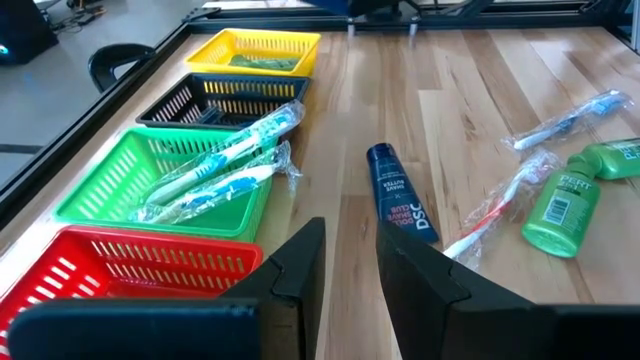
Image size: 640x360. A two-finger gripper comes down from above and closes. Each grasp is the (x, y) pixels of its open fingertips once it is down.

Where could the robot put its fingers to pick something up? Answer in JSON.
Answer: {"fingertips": [[361, 205], [420, 189]]}

